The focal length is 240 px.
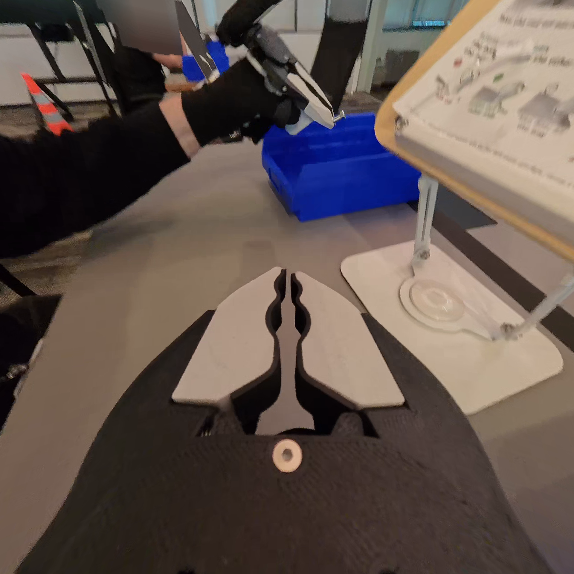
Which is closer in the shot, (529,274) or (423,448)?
(423,448)

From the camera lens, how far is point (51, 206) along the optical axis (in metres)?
0.323

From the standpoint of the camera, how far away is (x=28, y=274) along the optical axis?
4.642 ft

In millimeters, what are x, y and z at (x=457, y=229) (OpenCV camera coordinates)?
(296, -100, 418)

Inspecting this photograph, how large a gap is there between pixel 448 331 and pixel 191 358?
294 millimetres

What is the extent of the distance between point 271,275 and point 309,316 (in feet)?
0.116

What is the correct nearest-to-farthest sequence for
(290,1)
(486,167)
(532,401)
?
(486,167) → (532,401) → (290,1)

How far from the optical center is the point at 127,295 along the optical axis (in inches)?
12.58

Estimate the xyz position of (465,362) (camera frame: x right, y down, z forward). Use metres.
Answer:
(0.189, 0.079, 0.255)

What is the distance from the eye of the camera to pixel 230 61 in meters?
2.021

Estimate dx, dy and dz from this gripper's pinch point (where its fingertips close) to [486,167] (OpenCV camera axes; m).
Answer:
(0.133, -0.073, 0.018)

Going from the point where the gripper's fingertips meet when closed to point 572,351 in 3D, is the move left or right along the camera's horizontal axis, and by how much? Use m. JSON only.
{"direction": "right", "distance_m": 0.315}

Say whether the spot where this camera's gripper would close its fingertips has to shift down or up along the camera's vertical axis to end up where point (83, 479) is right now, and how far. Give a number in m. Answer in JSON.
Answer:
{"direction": "down", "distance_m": 0.048}

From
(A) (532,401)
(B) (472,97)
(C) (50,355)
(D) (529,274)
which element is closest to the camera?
(B) (472,97)

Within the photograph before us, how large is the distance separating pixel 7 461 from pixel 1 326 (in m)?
0.175

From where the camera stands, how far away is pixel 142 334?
28.1cm

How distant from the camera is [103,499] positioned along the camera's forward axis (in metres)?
0.047

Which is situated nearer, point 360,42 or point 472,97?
point 472,97

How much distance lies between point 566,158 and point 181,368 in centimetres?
24.5

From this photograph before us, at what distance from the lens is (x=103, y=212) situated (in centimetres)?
35.9

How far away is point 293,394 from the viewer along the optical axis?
0.237 meters

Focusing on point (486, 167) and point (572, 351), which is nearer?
point (486, 167)

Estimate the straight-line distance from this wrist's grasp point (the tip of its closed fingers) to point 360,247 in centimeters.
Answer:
27.3

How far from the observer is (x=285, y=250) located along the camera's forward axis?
38.2 centimetres

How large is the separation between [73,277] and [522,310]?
0.600m

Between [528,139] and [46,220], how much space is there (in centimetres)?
52.1

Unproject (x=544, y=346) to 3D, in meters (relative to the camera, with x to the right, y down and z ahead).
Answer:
(0.284, 0.065, 0.266)
